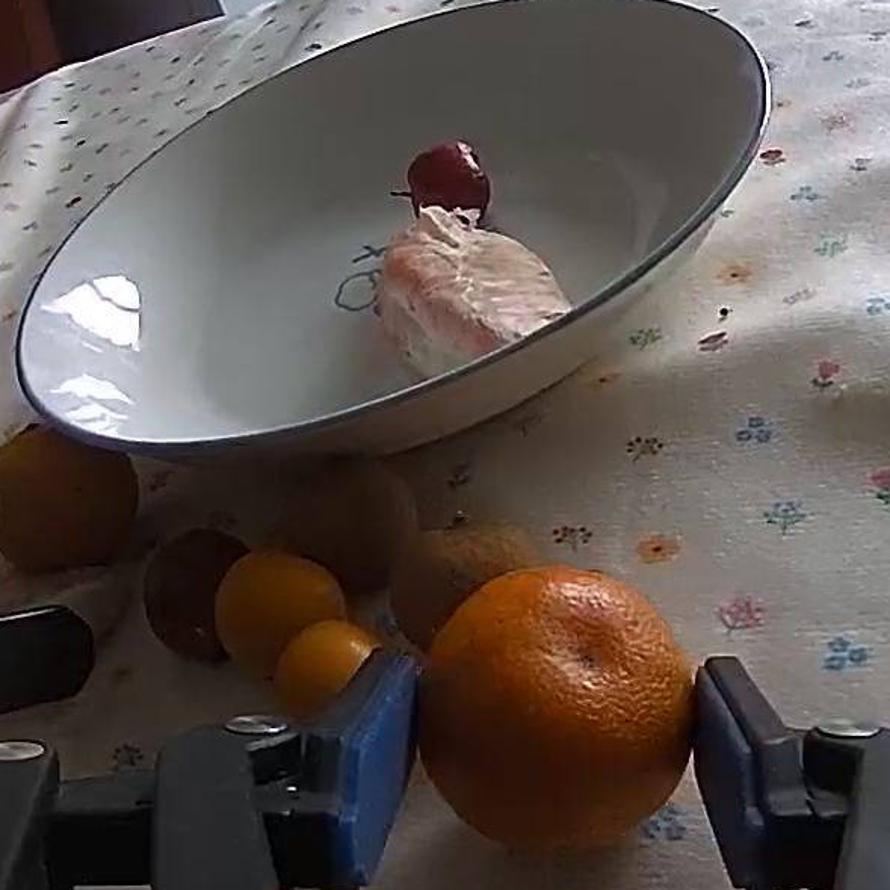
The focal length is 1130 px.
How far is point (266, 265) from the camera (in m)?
0.329
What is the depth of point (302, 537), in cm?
21.3
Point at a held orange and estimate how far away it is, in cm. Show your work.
Position in the image: (561, 707)
Edge pixels: (548, 854), (565, 567)
Span in the image = √((565 − 548)² + (854 − 567)²) = 288 px
Real span ≈ 3.6 cm
Depth = focal length × real span / span in the image = 1130 × 3.6 / 288 = 14.1 cm
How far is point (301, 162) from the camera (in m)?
0.349
